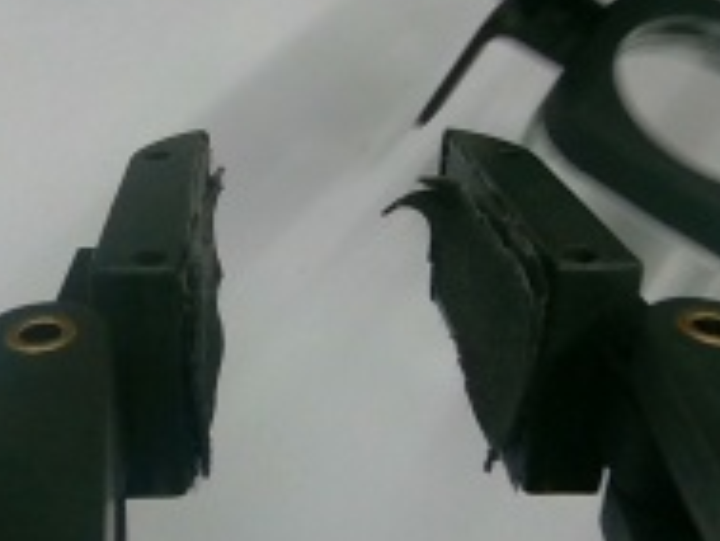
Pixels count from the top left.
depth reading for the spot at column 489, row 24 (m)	0.230
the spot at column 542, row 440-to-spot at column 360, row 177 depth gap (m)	0.194
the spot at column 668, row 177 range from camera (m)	0.194
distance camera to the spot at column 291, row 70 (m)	0.298
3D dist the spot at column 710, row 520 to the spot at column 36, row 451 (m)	0.049
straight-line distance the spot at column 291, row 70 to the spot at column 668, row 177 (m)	0.150
